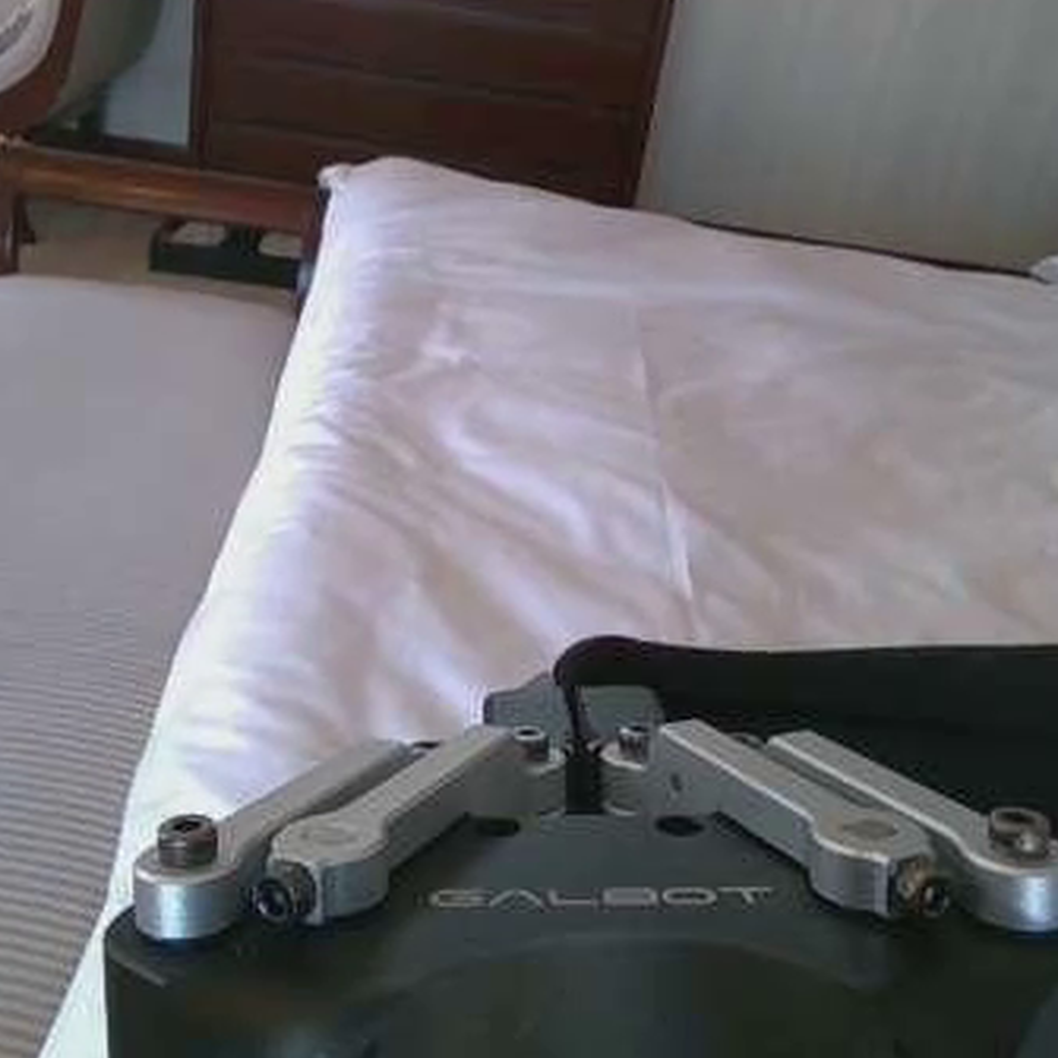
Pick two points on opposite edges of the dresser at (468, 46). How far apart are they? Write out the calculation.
True size ≈ 113.1 cm
Edge pixels: (199, 17), (658, 68)
Size in the image = √((658 − 199)² + (68 − 17)²) = 462 px
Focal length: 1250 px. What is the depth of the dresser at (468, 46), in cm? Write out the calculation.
Distance from the camera = focal length × true size / size in the image = 1250 × 113.1 / 462 = 306.0 cm
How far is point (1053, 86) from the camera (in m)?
3.561
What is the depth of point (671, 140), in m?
3.634
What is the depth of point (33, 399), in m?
1.356
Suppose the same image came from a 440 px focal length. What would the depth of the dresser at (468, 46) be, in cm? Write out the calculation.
Distance from the camera = focal length × true size / size in the image = 440 × 113.1 / 462 = 107.7 cm
